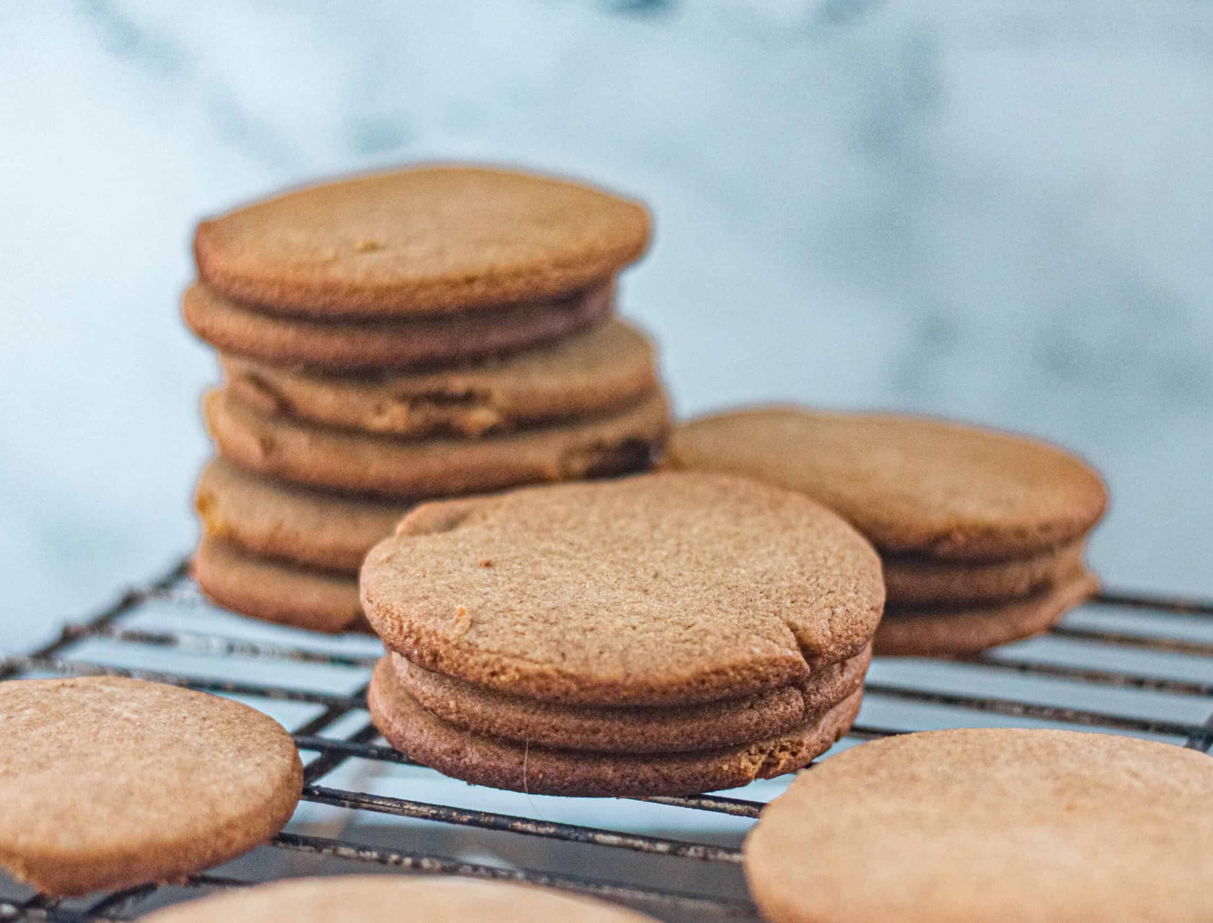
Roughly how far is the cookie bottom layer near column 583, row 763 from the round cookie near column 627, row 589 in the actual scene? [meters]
0.025
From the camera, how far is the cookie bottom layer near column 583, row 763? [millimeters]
291
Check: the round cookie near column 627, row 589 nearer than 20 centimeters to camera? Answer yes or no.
No
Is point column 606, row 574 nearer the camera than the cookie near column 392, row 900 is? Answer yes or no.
No
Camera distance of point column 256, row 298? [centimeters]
34.2
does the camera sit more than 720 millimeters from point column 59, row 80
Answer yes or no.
No
